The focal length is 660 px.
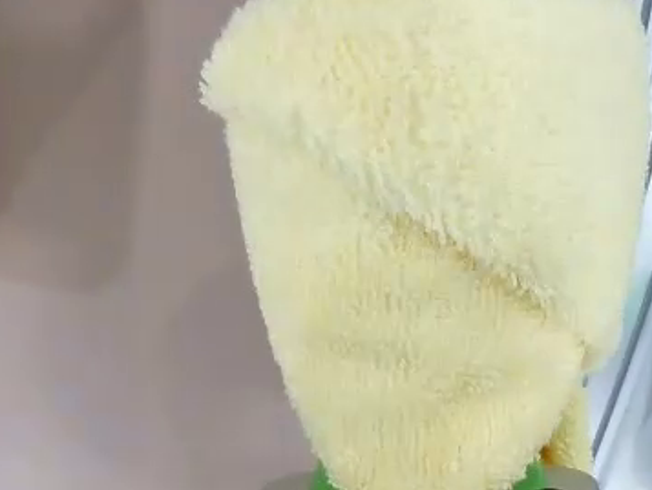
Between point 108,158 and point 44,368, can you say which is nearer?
point 108,158

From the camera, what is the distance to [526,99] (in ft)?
0.260

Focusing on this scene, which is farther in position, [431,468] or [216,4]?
[216,4]

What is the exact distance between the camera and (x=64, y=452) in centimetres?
38.9

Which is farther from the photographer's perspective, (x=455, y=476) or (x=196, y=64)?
(x=196, y=64)

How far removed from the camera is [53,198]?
0.338 m

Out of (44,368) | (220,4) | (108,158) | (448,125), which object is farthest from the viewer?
(44,368)

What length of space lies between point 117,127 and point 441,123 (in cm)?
27.4

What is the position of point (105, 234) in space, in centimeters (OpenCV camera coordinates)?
(-11.8, -0.5, 34.0)

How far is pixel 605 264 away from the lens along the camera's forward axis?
90 millimetres

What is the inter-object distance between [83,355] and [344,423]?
0.987 ft

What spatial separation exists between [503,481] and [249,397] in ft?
0.869

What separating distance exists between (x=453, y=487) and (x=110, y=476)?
344 mm

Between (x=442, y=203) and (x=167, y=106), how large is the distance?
25.8 cm

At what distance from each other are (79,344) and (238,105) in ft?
1.030

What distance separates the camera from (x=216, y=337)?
13.71 inches

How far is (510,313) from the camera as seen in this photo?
9.2 centimetres

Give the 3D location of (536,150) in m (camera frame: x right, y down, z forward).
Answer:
(0.027, -0.012, 0.081)

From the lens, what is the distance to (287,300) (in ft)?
0.321

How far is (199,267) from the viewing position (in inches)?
13.30

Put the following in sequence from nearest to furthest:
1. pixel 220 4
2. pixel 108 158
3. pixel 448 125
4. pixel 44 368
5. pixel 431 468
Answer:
pixel 448 125, pixel 431 468, pixel 220 4, pixel 108 158, pixel 44 368

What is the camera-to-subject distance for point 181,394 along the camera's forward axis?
36.2 centimetres

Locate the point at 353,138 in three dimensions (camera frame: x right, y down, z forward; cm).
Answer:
(0.3, -1.3, 8.2)
